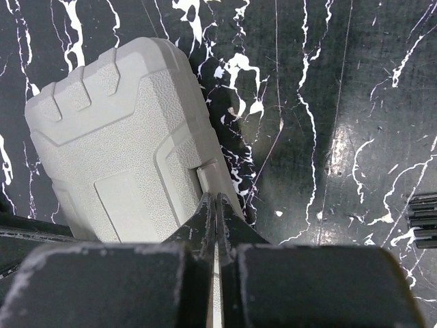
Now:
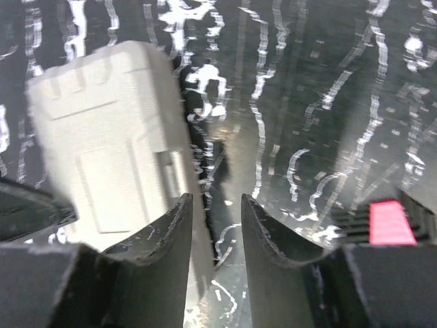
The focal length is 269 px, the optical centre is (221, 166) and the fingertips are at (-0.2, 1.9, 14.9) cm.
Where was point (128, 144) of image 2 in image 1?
[154, 163]
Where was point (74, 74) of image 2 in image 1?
[76, 89]
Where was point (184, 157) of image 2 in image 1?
[221, 168]
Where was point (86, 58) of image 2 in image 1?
[88, 67]
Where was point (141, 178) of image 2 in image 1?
[174, 201]
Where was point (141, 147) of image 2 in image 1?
[171, 164]
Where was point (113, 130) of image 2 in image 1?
[133, 148]
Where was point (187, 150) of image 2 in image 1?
[222, 159]
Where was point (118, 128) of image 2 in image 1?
[139, 145]
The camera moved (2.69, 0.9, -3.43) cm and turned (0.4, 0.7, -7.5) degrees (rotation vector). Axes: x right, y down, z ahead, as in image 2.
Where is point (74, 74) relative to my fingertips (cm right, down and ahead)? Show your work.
In image 1: (76, 89)
Lens distortion: small
Corrected for the turn = (76, 89) rotated by (-0.4, -0.7, 7.5) degrees = (83, 72)
Shift in x = 83 - 74 = 9 px, too small to triangulate
Depth: about 19.1 cm
Right of the camera: about -10.6 cm
Down from the camera: about -6.6 cm
Offset = (right, down, depth) - fingertips = (-10.6, -6.6, 19.1) - (-0.2, 1.9, 14.9) = (-10.4, -8.5, 4.2) cm
Is that point where the fingertips would close? no
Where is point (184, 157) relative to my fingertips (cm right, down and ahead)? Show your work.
In image 1: (221, 168)
Lens distortion: small
Corrected for the turn = (221, 168) rotated by (-0.4, -0.7, 7.5) degrees = (217, 170)
Shift in x = 217 - 184 = 33 px
Pixels from centre = 217 - 221 = -4 px
Depth = (focal length * move right - pixels from centre * move ahead) / shift = (269 * 2.69 - (-4) * (-3.43)) / 33 = (723.61 - 13.72) / 33 = 709.89 / 33 = 21.5 cm
Right of the camera = (x - centre x) * depth / focal length = (184 - 221) * 21.5 / 269 = -3.0 cm
Down from the camera = (y - centre y) * depth / focal length = (157 - 166) * 21.5 / 269 = -0.7 cm
Offset = (right, down, depth) - fingertips = (-3.0, -0.7, 21.5) - (-0.2, 1.9, 14.9) = (-2.8, -2.6, 6.6) cm
Is that point where the fingertips would close? no
